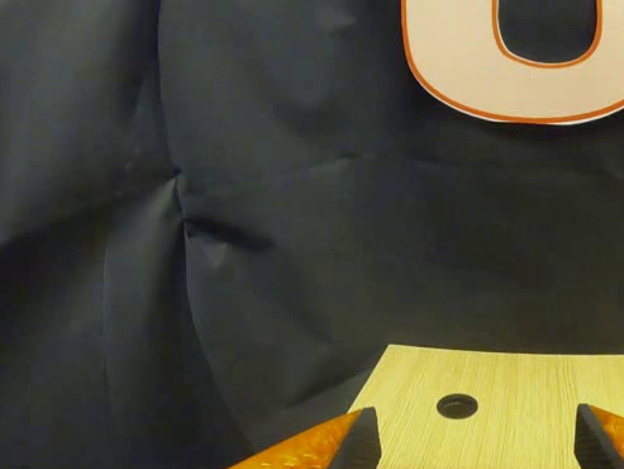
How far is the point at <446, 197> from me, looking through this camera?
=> 19.4 inches
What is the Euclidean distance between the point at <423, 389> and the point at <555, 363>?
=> 8.5 inches
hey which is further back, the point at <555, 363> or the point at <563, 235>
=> The point at <555, 363>
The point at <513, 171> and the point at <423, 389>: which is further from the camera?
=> The point at <423, 389>
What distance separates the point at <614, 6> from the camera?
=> 10.6 inches
